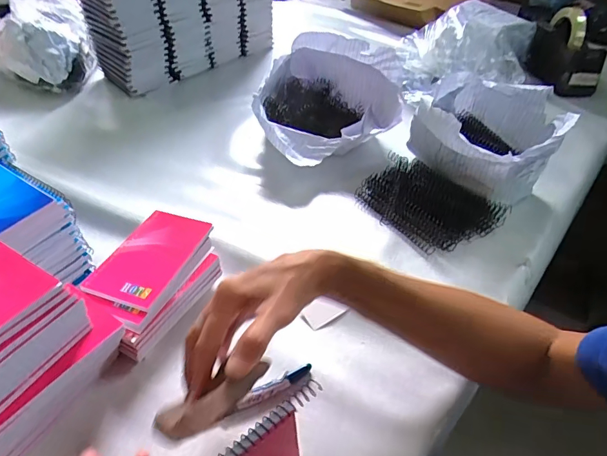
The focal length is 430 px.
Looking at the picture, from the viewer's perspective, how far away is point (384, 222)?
609 millimetres

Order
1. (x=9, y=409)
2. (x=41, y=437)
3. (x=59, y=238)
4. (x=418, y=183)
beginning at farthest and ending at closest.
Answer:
(x=418, y=183) → (x=59, y=238) → (x=41, y=437) → (x=9, y=409)

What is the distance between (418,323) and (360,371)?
4.02 inches

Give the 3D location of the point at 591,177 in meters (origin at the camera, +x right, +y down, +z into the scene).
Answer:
(0.585, -0.101, 0.870)

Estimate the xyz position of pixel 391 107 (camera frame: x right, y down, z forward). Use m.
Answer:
(0.156, -0.212, 0.754)

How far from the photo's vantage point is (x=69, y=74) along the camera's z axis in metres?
0.874

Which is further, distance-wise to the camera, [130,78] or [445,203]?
[130,78]

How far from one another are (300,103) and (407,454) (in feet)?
1.750

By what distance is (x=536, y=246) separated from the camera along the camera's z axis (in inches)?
23.61

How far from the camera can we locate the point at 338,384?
421mm

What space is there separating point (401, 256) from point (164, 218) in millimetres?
301

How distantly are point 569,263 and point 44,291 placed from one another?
1617 mm

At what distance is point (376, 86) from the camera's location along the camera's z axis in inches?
28.81

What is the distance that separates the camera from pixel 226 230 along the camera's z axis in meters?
0.589

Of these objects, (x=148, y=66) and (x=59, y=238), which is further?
(x=148, y=66)

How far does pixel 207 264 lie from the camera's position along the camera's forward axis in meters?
0.491

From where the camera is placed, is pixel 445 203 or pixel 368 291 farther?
pixel 445 203

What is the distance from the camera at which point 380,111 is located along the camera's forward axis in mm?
786

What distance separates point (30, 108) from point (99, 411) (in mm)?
692

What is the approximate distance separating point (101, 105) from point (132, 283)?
2.112 ft

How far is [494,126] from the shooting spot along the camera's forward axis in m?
0.696

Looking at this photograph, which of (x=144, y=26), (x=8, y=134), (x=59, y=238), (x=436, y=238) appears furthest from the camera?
(x=144, y=26)

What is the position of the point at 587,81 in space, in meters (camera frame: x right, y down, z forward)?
(0.626, -0.324, 0.945)
